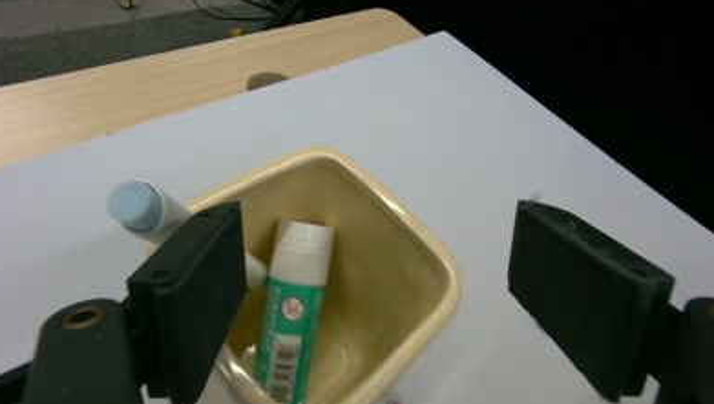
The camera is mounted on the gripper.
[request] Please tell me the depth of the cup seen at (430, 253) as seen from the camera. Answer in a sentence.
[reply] The z-distance from the camera to the cup seen at (430, 253) is 13.8 cm.
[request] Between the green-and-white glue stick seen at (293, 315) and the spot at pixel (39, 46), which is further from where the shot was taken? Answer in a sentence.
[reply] Between the green-and-white glue stick seen at (293, 315) and the spot at pixel (39, 46), the one that lies farther from the camera is the spot at pixel (39, 46).
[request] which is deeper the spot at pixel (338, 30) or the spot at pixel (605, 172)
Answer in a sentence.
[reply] Comparing the spot at pixel (605, 172) and the spot at pixel (338, 30), the more distant object is the spot at pixel (338, 30).
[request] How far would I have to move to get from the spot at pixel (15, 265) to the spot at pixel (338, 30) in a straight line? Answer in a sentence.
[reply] A string stretched from the spot at pixel (15, 265) to the spot at pixel (338, 30) would measure 39.0 cm.
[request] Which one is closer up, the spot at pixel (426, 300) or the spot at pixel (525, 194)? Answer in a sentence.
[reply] In the comparison between the spot at pixel (426, 300) and the spot at pixel (525, 194), the closer to the camera is the spot at pixel (426, 300).
